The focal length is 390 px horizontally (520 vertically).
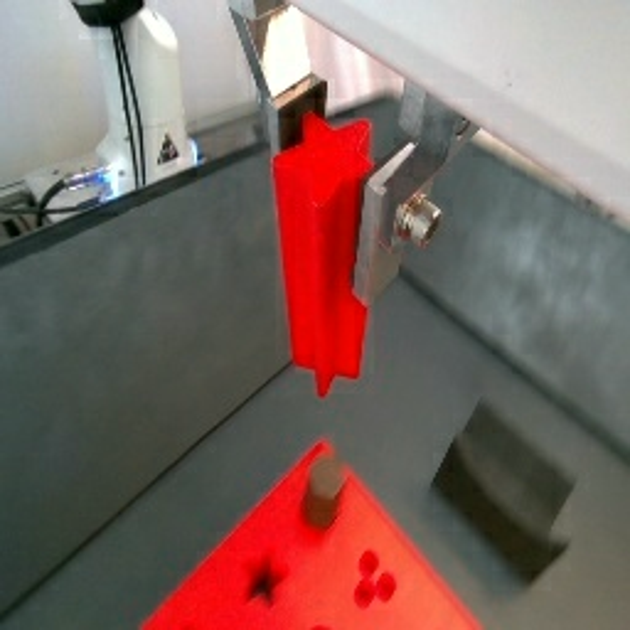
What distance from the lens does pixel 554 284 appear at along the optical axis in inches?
22.12

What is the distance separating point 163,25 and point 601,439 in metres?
0.732

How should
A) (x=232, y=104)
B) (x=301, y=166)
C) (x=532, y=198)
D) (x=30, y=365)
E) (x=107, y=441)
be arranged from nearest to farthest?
(x=301, y=166) → (x=30, y=365) → (x=107, y=441) → (x=532, y=198) → (x=232, y=104)

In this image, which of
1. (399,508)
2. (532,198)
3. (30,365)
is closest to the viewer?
(30,365)

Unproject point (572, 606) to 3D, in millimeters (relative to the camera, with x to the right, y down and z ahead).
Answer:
(272, 223, 392)

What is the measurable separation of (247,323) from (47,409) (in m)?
0.220

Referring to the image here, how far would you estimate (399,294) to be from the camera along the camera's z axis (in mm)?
642

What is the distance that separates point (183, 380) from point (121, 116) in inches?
12.51

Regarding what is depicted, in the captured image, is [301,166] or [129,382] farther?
[129,382]

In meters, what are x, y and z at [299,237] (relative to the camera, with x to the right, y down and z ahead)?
(-0.003, -0.020, 0.125)

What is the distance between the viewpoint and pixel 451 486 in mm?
428

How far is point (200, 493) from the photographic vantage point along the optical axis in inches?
16.39

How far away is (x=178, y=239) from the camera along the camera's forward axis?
442 mm

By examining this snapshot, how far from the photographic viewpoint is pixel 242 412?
48.0 cm

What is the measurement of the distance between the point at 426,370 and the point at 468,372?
0.211ft

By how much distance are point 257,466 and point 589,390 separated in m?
0.457

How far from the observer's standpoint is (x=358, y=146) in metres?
0.126

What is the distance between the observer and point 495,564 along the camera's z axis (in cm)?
40.8

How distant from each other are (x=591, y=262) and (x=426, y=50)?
2.004ft

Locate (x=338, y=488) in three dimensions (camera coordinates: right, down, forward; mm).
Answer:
(26, 109, 329)

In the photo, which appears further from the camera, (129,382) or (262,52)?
(129,382)

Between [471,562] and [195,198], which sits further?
[195,198]

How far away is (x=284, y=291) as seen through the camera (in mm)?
522
